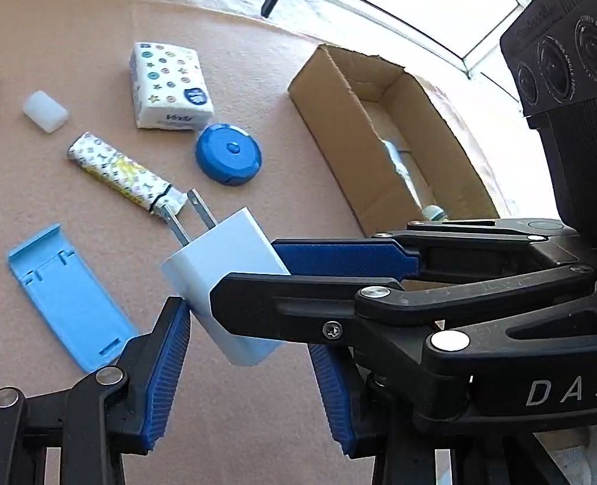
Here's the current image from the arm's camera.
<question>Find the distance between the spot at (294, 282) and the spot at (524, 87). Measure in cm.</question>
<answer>12.1</answer>
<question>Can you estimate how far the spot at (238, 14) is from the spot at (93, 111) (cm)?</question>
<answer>26.7</answer>
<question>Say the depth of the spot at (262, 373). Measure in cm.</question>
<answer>20.9</answer>
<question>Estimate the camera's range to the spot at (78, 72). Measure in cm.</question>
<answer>21.6</answer>
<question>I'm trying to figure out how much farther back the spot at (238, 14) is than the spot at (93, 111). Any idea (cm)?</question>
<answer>16.8</answer>
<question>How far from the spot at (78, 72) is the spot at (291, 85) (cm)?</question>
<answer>20.6</answer>
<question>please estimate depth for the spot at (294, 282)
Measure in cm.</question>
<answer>8.9</answer>
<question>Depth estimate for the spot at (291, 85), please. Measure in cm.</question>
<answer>34.0</answer>
